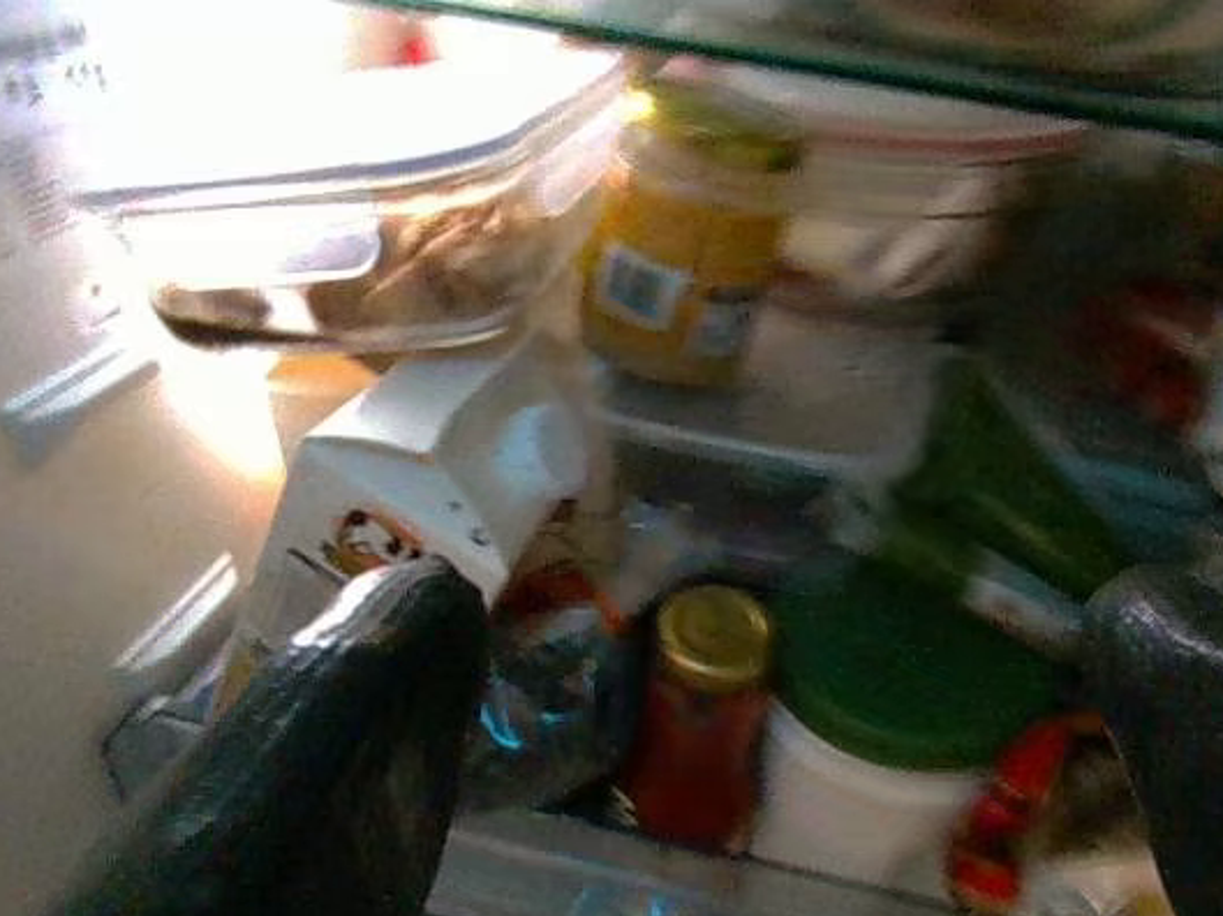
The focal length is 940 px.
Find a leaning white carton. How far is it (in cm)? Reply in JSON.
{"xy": [419, 521], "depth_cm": 26.2}
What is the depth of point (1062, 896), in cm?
28.6
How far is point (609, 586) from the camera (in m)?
0.309
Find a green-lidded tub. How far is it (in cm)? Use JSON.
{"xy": [881, 743], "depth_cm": 29.6}
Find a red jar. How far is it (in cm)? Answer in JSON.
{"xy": [703, 718], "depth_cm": 30.2}
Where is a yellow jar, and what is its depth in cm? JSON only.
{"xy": [685, 232], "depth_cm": 29.8}
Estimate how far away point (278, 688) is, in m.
0.069
